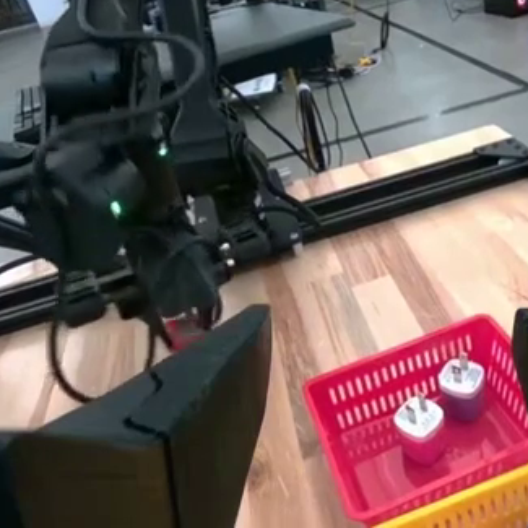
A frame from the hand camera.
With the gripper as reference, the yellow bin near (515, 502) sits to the right.
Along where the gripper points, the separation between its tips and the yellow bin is 130 millimetres.
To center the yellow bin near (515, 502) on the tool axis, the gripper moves 86 millimetres right and 188 millimetres down.
